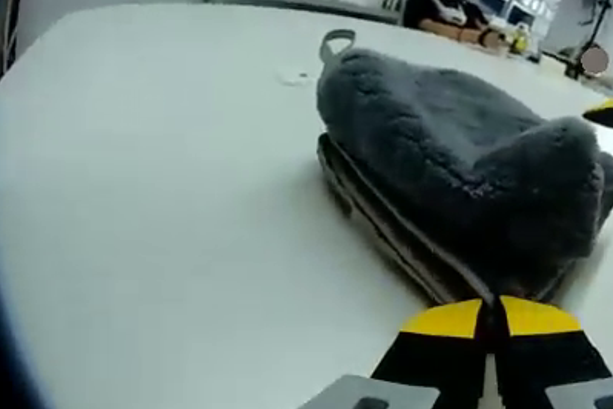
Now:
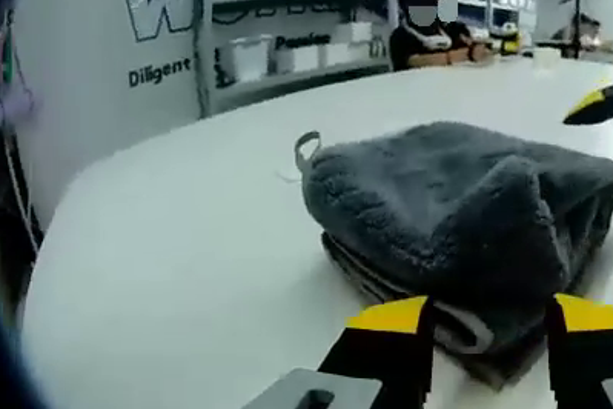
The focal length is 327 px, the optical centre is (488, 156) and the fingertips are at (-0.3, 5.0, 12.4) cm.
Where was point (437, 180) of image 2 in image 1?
[468, 123]
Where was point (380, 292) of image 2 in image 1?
[375, 216]
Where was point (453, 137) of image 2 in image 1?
[484, 92]
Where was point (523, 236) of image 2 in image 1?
[572, 192]
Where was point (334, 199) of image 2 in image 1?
[364, 96]
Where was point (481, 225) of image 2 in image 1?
[536, 168]
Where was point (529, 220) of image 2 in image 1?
[583, 178]
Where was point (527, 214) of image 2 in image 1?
[582, 172]
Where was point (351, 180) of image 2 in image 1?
[386, 84]
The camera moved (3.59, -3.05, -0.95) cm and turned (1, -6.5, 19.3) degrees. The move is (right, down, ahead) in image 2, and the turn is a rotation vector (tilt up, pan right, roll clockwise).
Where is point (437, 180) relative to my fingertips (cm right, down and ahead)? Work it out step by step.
In image 1: (468, 123)
Lens distortion: small
With the camera's turn undone = (468, 123) rotated by (-1, 6.5, -19.3) degrees = (496, 131)
Parallax in x = 496 − 437 = 59 px
Pixels from centre = 496 − 488 = 8 px
Depth = (focal length × move right − pixels from centre × move ahead) ÷ parallax = (327 × 3.59 − 8 × (-0.95)) ÷ 59 = (1173.93 − (-7.6)) ÷ 59 = 1181.53 ÷ 59 = 20.0 cm
Right of the camera = (x − centre x) × depth ÷ focal length = (437 − 488) × 20.0 ÷ 327 = -3.1 cm
Down from the camera = (y − centre y) × depth ÷ focal length = (180 − 156) × 20.0 ÷ 327 = 1.5 cm
From the fingertips = (right, down, depth) − fingertips = (-3.1, 1.5, 20.0) − (-0.3, 5.0, 12.4) = (-2.8, -3.5, 7.6) cm
Is that point where the fingertips would close? no
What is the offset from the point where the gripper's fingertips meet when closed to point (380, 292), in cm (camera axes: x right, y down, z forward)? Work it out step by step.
In image 1: (375, 216)
Lens distortion: too large to triangulate
Depth ≈ 16.5 cm
Right of the camera ≈ -6.1 cm
Down from the camera ≈ 7.6 cm
From the fingertips = (right, down, depth) − fingertips = (-6.1, 7.6, 16.5) − (-0.3, 5.0, 12.4) = (-5.8, 2.6, 4.1) cm
Is that point where the fingertips would close? no
